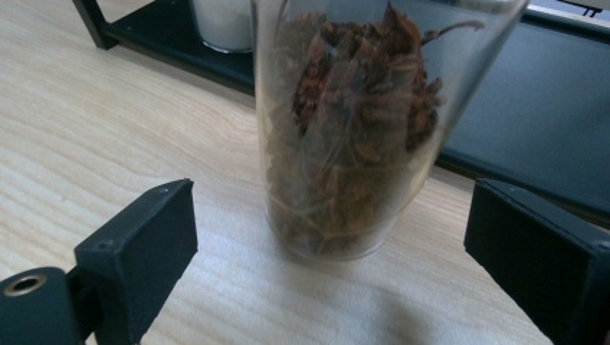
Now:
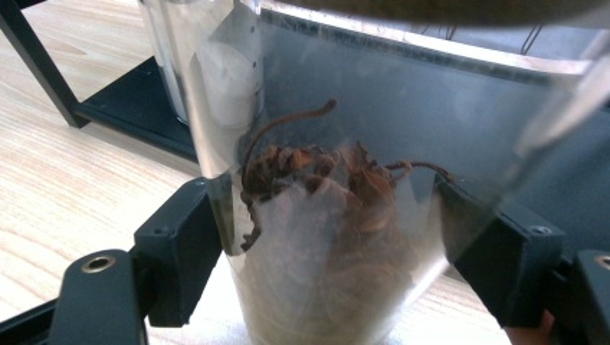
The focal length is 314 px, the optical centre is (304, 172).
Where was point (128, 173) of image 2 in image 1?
[154, 88]
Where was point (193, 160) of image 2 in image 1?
[215, 79]
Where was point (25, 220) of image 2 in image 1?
[58, 122]
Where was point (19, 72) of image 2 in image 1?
[46, 0]
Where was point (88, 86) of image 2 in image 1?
[111, 14]
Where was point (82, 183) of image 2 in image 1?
[110, 95]
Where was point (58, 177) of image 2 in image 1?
[87, 89]
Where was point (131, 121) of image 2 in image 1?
[157, 41]
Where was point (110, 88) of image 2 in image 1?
[135, 14]
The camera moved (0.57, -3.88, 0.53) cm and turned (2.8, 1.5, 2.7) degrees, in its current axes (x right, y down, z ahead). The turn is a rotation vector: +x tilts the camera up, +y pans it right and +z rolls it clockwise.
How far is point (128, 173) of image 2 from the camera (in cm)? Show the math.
In image 1: (154, 88)
Lens distortion: small
Without the rotation = (154, 88) rotated by (-2.8, -1.5, -2.7) degrees = (142, 111)
Parallax in y = 111 - 173 = -62 px
Pixels from centre = 111 - 172 = -61 px
Depth = (focal length × move down - pixels from centre × move ahead) / parallax = (314 × (-3.88) - (-61) × 0.53) / (-62) = (-1218.32 - (-32.33)) / (-62) = -1185.99 / (-62) = 19.1 cm
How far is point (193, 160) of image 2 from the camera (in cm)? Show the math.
In image 1: (215, 79)
Lens distortion: small
Without the rotation = (215, 79) rotated by (-2.8, -1.5, -2.7) degrees = (203, 99)
Parallax in y = 99 - 160 = -61 px
Pixels from centre = 99 - 172 = -73 px
Depth = (focal length × move down - pixels from centre × move ahead) / parallax = (314 × (-3.88) - (-73) × 0.53) / (-61) = (-1218.32 - (-38.69)) / (-61) = -1179.63 / (-61) = 19.3 cm
